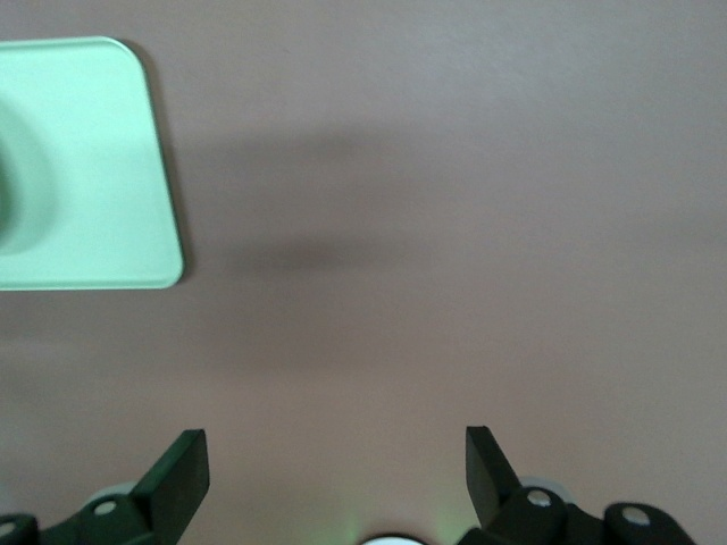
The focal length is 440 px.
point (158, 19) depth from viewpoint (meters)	0.421
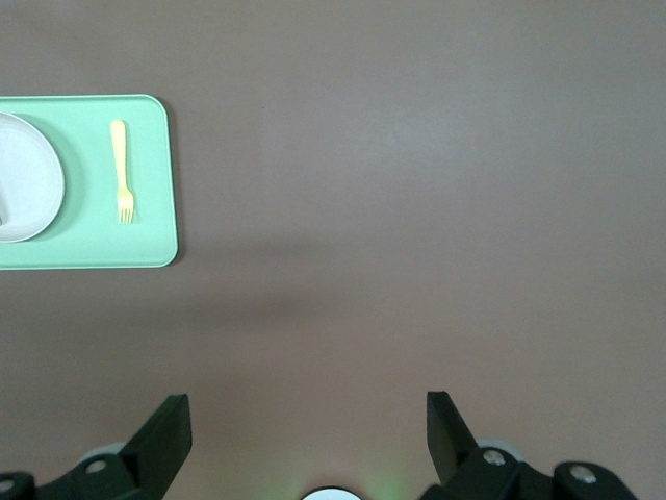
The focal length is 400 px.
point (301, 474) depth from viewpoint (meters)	0.722
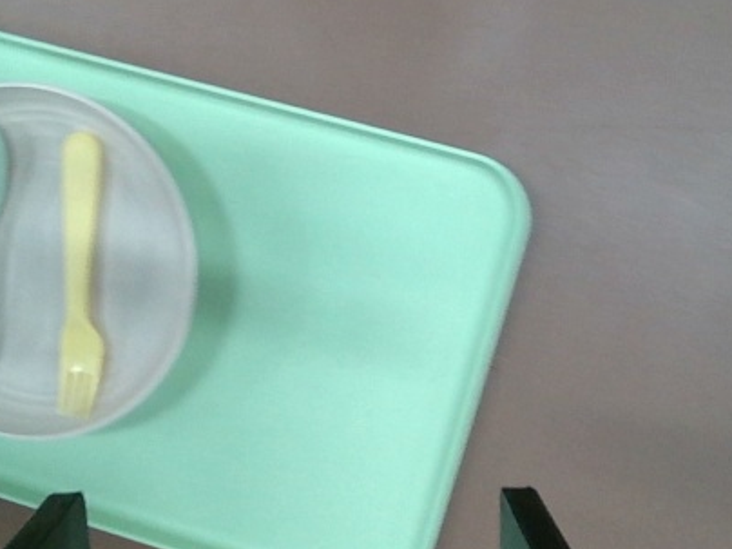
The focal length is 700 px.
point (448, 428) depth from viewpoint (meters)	0.394
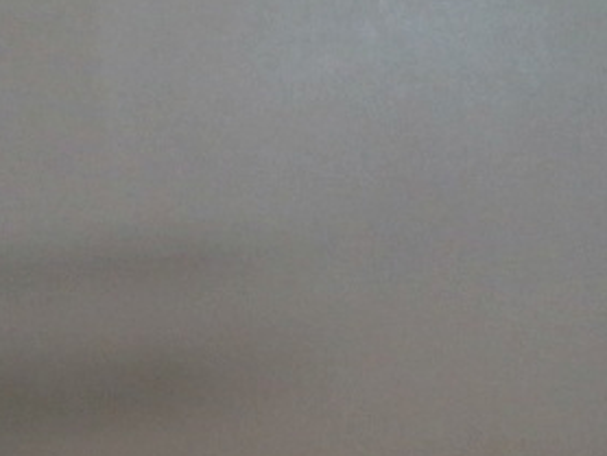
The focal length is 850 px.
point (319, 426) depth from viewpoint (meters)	0.670
